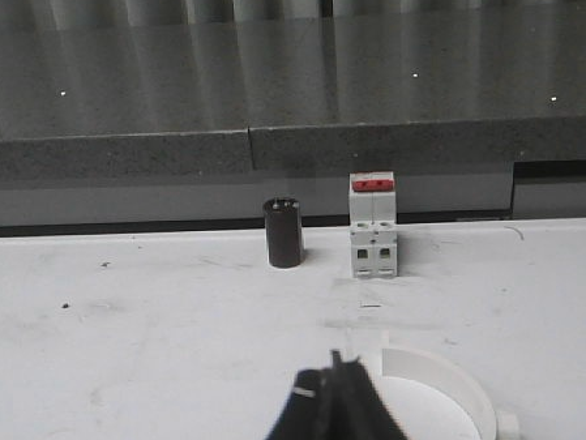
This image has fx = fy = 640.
Please compare the point at (578, 276) and the point at (243, 187) and say which is nearer to the camera.
The point at (578, 276) is in front.
How far into the scene is the point at (12, 22), counting from the camera, in m?
I'd say 1.243 m.
Need depth of the point at (294, 188) from the camera. I need it in m.
About 0.585 m.
